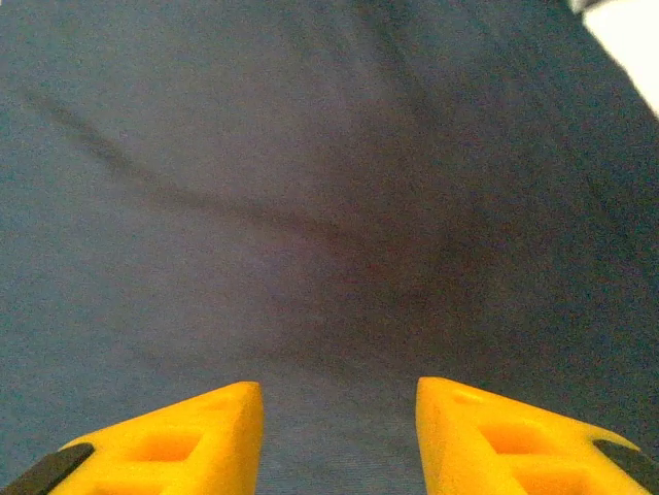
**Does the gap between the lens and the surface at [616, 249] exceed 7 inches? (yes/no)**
no

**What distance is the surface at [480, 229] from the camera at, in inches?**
I'd say 5 inches.

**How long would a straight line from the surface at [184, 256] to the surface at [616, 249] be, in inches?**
approx 6 inches

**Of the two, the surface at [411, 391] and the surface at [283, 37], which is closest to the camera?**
I'd say the surface at [411, 391].

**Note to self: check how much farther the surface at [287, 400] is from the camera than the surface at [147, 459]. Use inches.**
3 inches, approximately.

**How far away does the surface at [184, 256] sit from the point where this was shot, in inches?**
About 7 inches.

